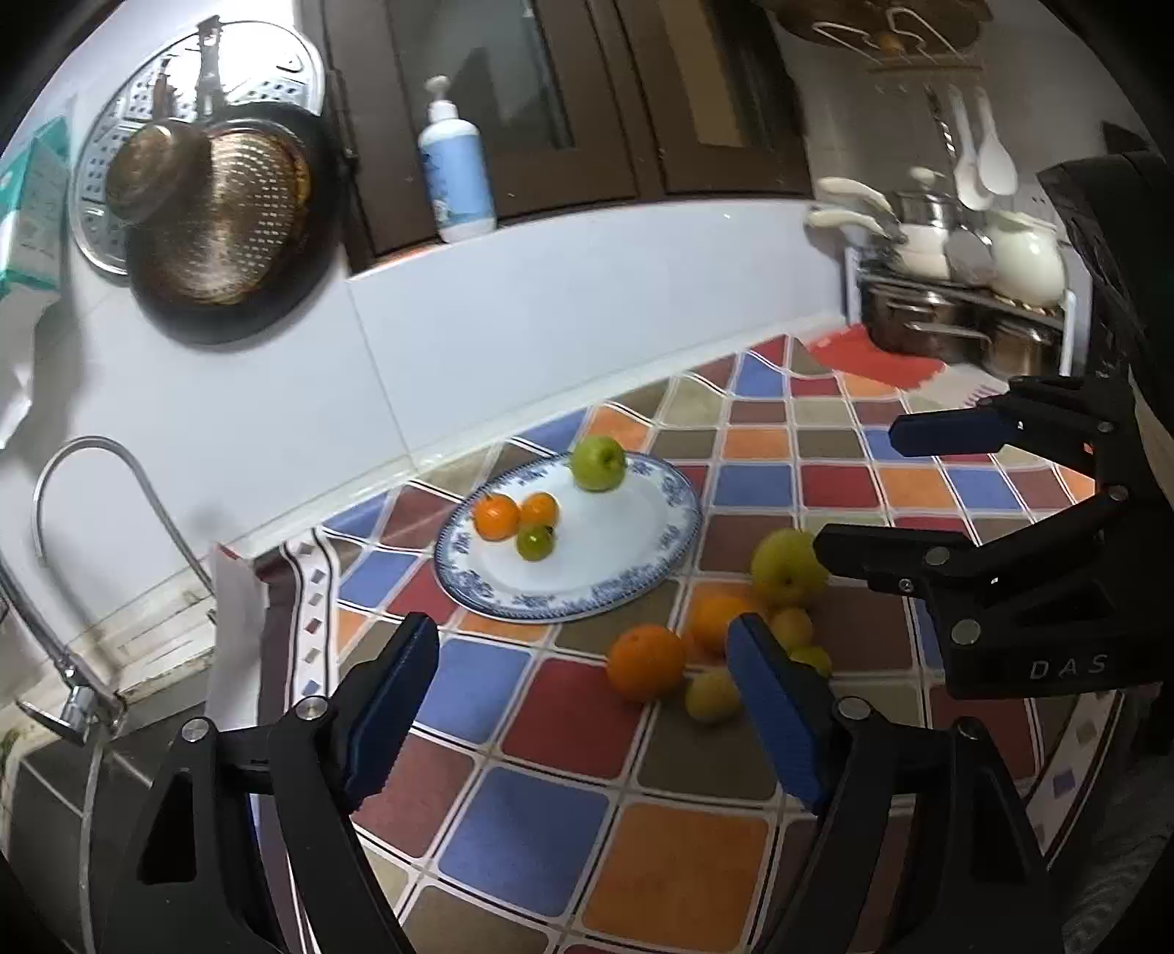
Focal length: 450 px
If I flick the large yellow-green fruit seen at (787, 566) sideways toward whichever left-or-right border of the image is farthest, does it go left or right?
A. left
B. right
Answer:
A
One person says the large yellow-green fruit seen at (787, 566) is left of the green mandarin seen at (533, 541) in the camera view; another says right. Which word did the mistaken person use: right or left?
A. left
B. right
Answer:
A
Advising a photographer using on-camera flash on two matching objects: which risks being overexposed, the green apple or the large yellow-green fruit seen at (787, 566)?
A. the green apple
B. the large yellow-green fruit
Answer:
B
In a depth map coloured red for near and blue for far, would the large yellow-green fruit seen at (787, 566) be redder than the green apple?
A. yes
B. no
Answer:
A
